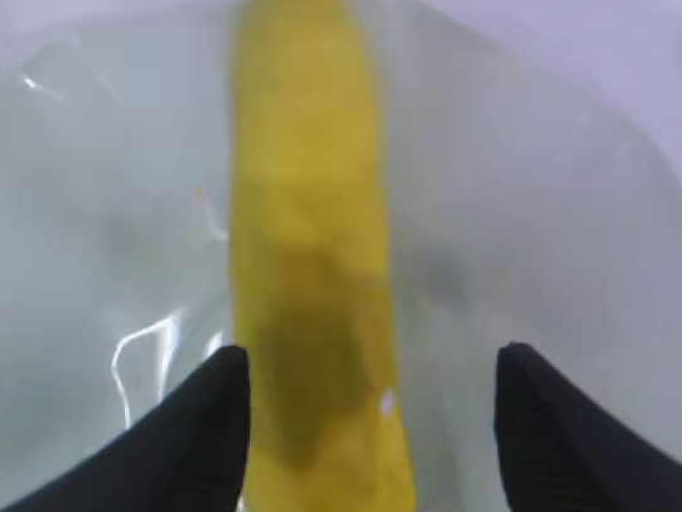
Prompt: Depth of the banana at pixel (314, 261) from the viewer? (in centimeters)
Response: Somewhere near 17 cm.

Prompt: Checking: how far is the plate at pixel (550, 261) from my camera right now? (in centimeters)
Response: Depth: 20 cm.

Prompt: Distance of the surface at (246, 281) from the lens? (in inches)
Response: 7 in, roughly.

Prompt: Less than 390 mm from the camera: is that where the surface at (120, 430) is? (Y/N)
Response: Y.

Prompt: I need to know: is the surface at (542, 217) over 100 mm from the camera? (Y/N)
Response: Y.

